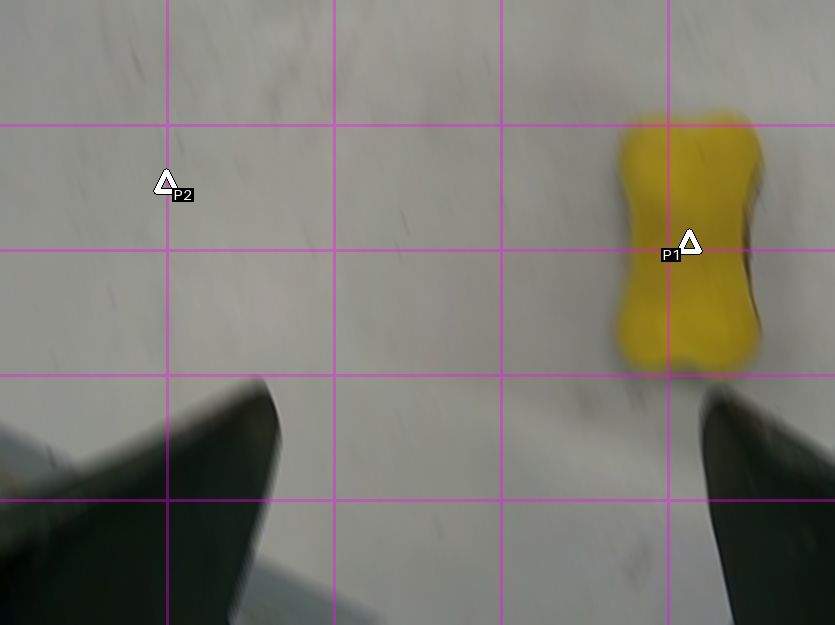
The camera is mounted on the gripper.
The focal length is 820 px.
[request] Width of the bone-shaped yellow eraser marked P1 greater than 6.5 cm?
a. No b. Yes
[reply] a
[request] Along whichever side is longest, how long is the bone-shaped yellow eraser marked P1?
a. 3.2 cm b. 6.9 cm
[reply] b
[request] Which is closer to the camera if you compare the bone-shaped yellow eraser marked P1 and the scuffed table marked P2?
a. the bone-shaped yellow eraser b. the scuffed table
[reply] a
